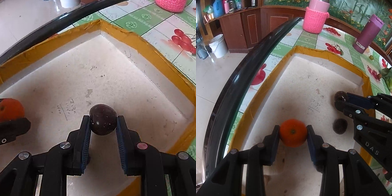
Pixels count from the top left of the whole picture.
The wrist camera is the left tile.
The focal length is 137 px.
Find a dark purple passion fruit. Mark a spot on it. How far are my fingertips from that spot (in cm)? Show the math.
Where the fingertips would meet: at (102, 122), depth ≈ 12.9 cm
Dark purple passion fruit: at (103, 121), depth ≈ 11.0 cm
Forward = object depth - fingertip depth = 11.0 - 12.9 = -1.9 cm
Right of the fingertips ≈ 0.0 cm
Down from the fingertips ≈ -0.6 cm
Distance = sqrt(forward^2 + right^2 + down^2) = sqrt((-1.9)^2 + 0.0^2 + (-0.6)^2) = 2.0 cm
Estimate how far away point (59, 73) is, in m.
0.174
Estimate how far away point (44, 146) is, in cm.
12.9
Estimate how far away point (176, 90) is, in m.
0.131
